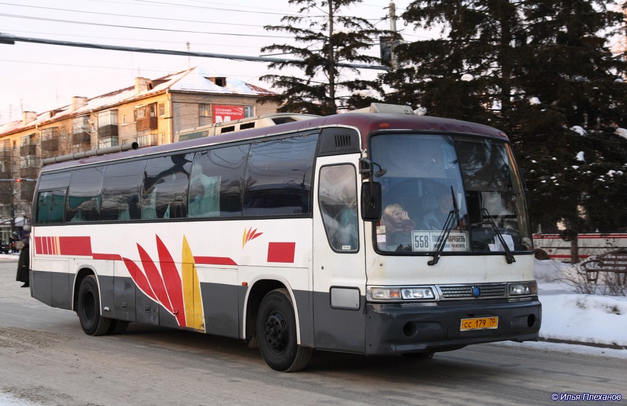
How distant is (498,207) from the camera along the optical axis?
952 cm

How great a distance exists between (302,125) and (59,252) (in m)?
7.73

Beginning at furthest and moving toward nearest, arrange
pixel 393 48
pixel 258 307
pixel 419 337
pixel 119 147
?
pixel 393 48, pixel 119 147, pixel 258 307, pixel 419 337

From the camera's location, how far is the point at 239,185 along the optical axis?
10.9 m

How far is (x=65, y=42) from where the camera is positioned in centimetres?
1848

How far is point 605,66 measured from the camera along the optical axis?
763 inches

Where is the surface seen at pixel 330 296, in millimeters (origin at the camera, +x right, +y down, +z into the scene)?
(198, 1062, 9086)

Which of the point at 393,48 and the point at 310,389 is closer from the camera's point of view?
the point at 310,389

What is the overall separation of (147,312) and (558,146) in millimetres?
10515

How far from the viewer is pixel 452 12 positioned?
20500 mm

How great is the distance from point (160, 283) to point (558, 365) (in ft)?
20.0

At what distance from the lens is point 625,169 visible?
18.2 m

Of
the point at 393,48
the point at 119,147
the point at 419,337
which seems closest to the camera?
the point at 419,337

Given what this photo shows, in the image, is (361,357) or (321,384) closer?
(321,384)

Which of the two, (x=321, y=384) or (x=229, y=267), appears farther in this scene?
(x=229, y=267)

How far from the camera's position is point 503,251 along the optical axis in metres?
9.34

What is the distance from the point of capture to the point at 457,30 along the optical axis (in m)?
20.6

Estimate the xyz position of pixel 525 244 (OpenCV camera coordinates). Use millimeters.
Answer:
(2558, 503, 9695)

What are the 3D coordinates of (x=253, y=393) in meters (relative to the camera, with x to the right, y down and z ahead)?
(-0.64, 2.02, 8.51)

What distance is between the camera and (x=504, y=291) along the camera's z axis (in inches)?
365

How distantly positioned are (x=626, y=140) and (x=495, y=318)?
11547 mm

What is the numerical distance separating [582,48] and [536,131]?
7.38ft

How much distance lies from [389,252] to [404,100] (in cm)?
1261
